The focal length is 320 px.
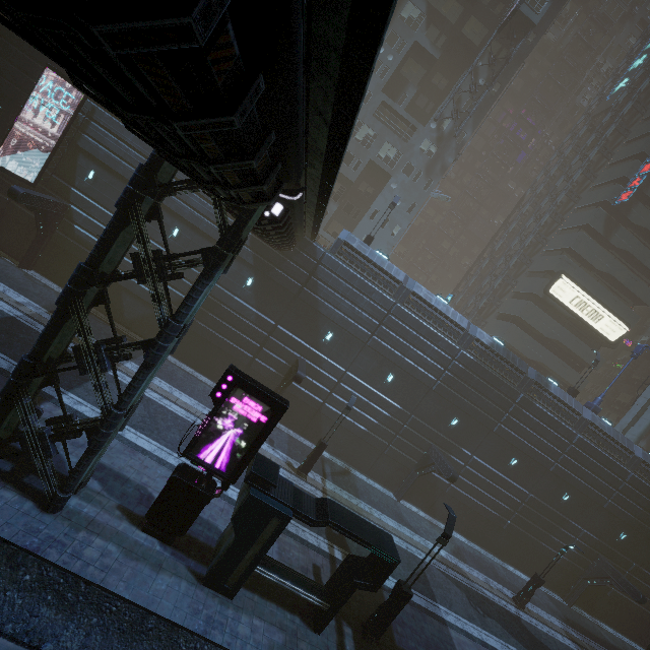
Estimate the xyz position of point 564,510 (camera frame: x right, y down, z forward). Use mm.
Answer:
(19445, 15069, 26422)

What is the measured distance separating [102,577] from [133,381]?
5.29 metres

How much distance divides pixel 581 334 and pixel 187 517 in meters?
44.2

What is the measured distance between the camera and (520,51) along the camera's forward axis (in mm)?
34156

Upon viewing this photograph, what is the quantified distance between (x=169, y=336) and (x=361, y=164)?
32.5 meters

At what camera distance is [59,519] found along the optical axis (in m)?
9.34

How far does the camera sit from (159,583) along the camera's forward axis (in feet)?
31.1

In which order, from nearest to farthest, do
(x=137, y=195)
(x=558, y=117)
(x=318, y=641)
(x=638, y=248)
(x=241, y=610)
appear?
(x=137, y=195) → (x=241, y=610) → (x=318, y=641) → (x=638, y=248) → (x=558, y=117)

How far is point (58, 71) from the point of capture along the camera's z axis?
1827 centimetres

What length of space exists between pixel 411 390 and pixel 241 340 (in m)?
12.9

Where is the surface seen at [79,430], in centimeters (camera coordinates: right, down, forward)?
(-690, 296, 914)

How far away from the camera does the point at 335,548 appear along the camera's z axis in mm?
15477

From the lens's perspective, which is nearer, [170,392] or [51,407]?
[51,407]

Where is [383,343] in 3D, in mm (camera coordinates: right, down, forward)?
(4161, 1339, 23156)

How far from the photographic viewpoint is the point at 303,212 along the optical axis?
12.8 m

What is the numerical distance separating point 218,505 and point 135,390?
7.15 m

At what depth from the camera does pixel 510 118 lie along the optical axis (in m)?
59.0

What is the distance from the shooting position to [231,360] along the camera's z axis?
2284 cm

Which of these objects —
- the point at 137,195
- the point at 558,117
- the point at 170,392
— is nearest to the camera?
the point at 137,195

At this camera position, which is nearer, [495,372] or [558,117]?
[495,372]

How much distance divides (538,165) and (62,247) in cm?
7341

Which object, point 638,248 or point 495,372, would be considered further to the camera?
point 638,248

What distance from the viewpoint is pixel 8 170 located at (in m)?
19.0
